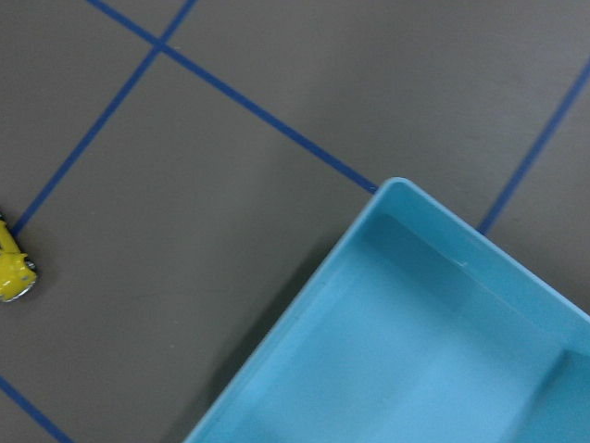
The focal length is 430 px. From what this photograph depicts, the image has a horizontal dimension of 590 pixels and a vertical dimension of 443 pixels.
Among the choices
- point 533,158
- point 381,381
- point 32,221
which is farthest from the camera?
point 32,221

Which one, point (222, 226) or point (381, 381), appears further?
point (222, 226)

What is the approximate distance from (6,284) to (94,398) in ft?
0.46

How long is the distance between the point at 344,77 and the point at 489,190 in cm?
18.7

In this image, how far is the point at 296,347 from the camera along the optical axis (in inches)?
15.65

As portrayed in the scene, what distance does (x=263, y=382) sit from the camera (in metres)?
0.40

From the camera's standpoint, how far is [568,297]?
1.307ft

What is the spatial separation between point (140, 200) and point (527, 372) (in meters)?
0.41

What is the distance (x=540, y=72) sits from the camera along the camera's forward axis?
1.417 feet

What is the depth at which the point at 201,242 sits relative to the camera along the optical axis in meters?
0.44

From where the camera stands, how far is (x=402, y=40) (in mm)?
447

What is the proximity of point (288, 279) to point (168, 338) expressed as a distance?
0.441 feet

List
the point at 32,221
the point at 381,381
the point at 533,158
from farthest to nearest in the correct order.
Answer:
the point at 32,221, the point at 533,158, the point at 381,381

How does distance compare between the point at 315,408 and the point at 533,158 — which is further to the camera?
the point at 533,158

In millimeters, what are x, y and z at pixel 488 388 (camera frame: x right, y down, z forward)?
(175, 151, 385)

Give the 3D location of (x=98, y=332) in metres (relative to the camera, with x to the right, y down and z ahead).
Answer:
(-0.199, 0.112, 0.433)

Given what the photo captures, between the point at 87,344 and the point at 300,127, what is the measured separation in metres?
0.31

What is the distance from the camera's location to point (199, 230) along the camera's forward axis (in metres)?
0.44

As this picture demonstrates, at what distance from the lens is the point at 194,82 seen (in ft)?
1.50

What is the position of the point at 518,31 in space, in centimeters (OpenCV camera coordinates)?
(23.1, -19.6, 43.9)

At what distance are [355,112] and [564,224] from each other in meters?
0.23

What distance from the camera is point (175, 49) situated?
18.05 inches

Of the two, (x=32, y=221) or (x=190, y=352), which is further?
(x=32, y=221)
